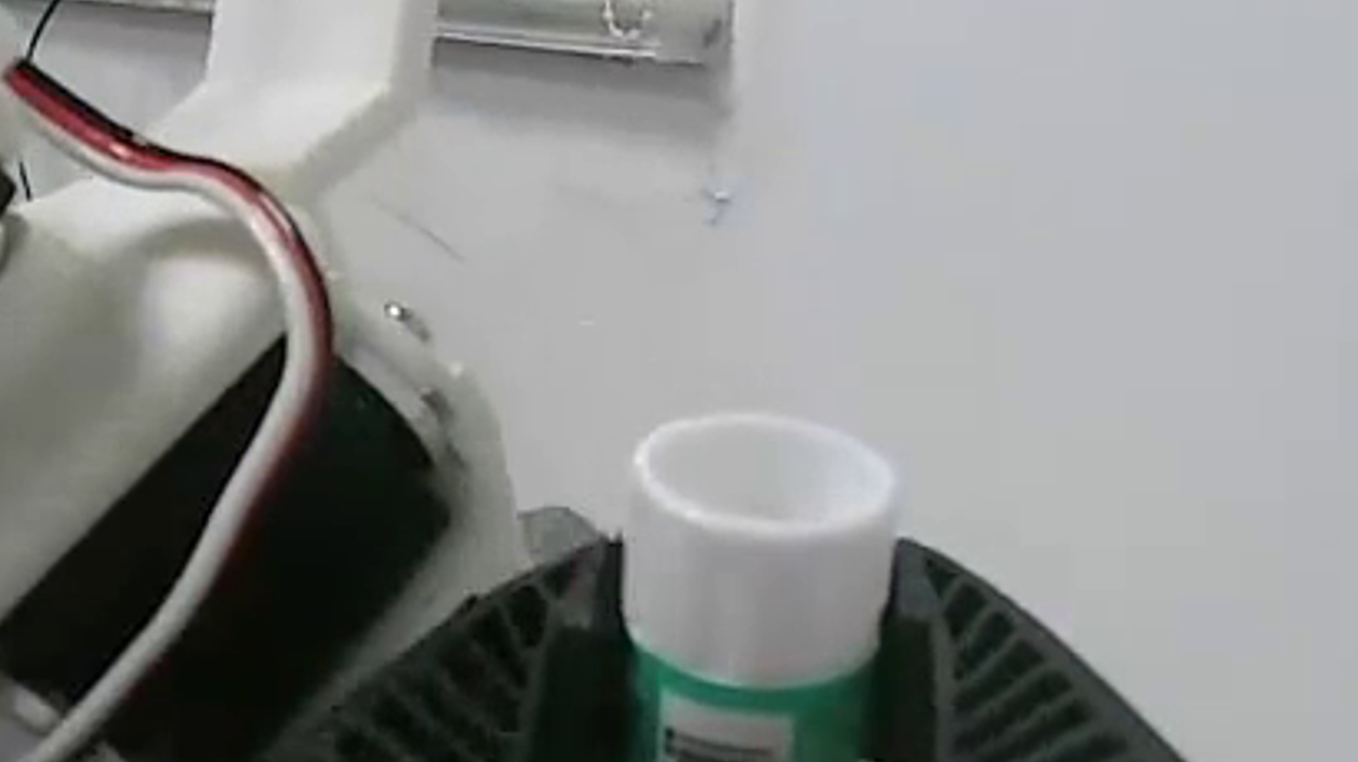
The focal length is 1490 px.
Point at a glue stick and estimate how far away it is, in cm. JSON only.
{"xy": [760, 544], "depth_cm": 10.9}
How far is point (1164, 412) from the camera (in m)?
0.540
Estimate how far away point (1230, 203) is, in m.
0.518
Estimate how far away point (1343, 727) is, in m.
0.494
